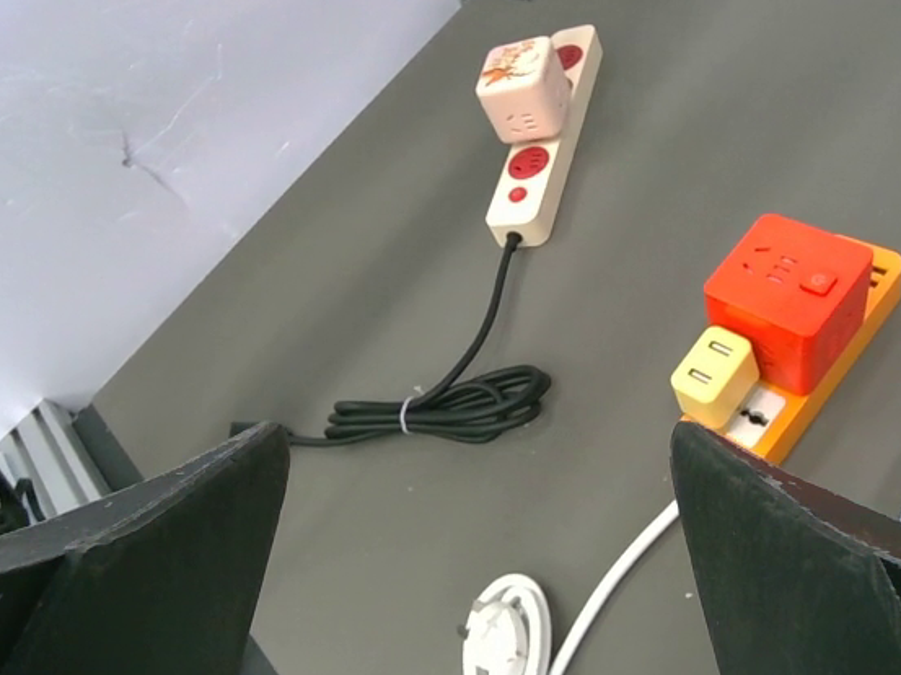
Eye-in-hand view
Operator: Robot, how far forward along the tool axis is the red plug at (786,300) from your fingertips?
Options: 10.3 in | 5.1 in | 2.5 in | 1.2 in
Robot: 5.1 in
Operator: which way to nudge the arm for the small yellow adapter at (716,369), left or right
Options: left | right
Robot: right
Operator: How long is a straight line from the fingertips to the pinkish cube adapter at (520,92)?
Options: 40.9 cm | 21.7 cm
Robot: 40.9 cm
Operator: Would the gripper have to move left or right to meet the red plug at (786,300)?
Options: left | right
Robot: right
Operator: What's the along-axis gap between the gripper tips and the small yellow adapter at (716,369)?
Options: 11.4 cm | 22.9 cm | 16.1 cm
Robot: 11.4 cm
